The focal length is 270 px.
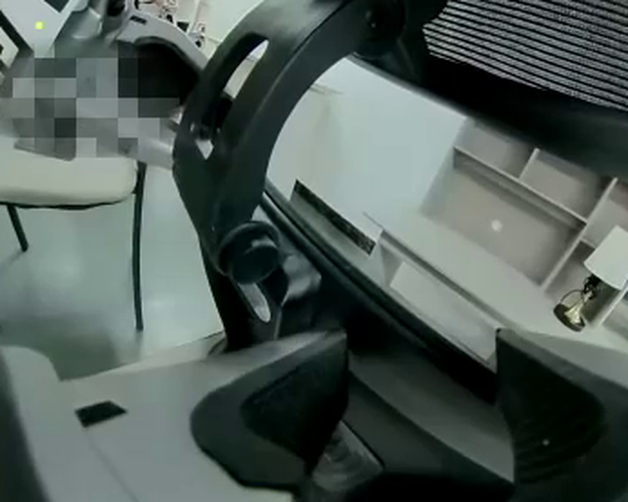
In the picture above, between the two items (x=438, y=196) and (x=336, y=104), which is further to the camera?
(x=336, y=104)

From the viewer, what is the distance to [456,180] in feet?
3.477

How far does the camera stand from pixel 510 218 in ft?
3.030

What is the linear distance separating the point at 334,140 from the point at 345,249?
0.634 m

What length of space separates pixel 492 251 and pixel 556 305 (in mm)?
363

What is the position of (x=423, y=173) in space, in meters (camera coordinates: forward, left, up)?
(1.172, -0.498, 0.362)

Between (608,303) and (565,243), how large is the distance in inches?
11.76

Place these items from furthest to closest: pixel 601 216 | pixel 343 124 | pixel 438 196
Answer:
1. pixel 343 124
2. pixel 438 196
3. pixel 601 216

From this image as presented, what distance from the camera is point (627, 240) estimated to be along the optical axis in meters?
0.491

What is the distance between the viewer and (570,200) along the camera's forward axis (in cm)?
70.0

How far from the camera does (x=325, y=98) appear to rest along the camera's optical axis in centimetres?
127.0

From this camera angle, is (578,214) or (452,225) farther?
(452,225)

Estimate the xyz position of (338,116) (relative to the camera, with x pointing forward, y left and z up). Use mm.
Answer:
(1484, -105, 767)

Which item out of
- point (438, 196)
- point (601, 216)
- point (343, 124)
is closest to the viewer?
point (601, 216)

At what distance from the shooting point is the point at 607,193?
571 millimetres

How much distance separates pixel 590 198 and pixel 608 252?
0.244m

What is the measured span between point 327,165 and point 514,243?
1.128 meters

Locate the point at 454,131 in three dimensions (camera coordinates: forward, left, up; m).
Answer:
(1.009, -0.591, 0.524)

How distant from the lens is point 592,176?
2.033 ft

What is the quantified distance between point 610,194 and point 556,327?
53.2 centimetres

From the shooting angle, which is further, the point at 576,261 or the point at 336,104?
the point at 336,104

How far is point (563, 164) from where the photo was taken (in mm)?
688

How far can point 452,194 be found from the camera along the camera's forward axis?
3.576ft
